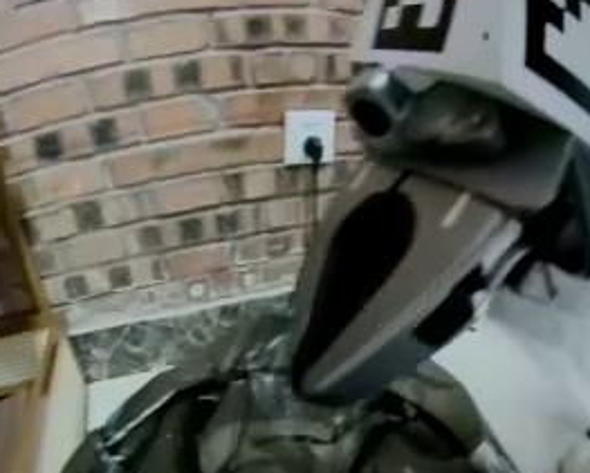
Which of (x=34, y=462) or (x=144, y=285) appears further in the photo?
(x=144, y=285)

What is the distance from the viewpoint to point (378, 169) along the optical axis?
165mm

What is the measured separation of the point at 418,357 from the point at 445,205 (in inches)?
2.10

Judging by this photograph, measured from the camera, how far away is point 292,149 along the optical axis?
59.6cm

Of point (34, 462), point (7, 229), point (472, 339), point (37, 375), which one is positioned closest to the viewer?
point (34, 462)

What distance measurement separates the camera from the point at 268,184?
0.603 metres

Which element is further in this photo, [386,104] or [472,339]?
[472,339]

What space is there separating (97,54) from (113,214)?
243 mm

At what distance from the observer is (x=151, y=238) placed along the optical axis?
53.8 cm

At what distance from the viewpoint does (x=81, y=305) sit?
0.508 metres

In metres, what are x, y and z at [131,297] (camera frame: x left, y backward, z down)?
(0.286, -0.547, 0.099)

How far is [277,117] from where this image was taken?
1.893 ft

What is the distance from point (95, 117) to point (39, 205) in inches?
6.37

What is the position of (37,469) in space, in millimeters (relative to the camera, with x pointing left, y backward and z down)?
(238, -205, 218)

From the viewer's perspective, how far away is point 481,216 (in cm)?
11.0

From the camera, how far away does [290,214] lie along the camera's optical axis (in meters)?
0.640

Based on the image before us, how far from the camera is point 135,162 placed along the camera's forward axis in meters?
0.496

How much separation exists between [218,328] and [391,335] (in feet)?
1.827

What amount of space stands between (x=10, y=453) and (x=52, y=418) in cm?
18.0

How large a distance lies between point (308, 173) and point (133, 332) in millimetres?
425

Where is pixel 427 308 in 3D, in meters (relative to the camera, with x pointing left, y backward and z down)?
(-0.044, -0.114, 0.022)

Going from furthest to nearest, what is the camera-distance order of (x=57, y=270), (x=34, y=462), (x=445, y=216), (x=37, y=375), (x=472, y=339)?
(x=472, y=339)
(x=57, y=270)
(x=37, y=375)
(x=34, y=462)
(x=445, y=216)

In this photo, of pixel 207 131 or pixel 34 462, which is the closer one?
pixel 34 462
